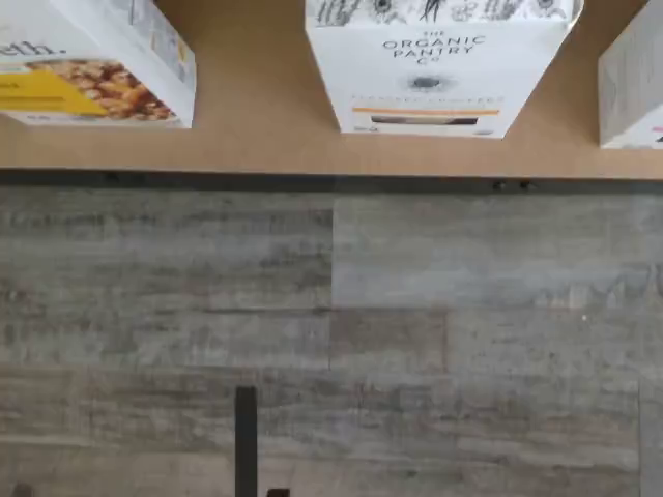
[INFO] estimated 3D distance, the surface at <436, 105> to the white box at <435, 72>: 0.052m
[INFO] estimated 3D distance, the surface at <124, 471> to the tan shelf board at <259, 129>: 0.310m
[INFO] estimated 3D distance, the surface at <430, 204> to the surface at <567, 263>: 0.121m
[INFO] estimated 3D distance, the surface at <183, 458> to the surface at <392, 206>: 0.276m
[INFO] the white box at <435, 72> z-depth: 0.333m
